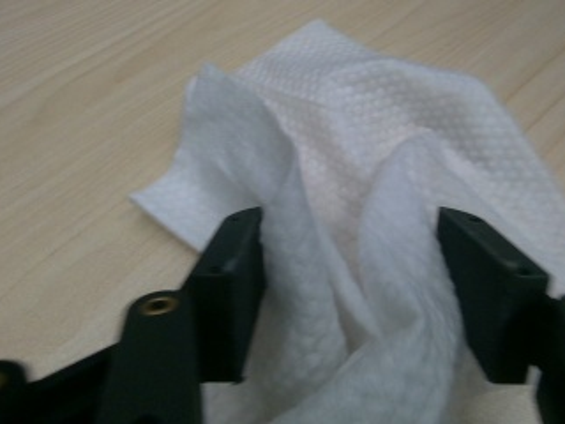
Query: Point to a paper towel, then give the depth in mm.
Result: 366,219, 91 millimeters
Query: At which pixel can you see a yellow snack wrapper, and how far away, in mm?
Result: Yellow snack wrapper not visible
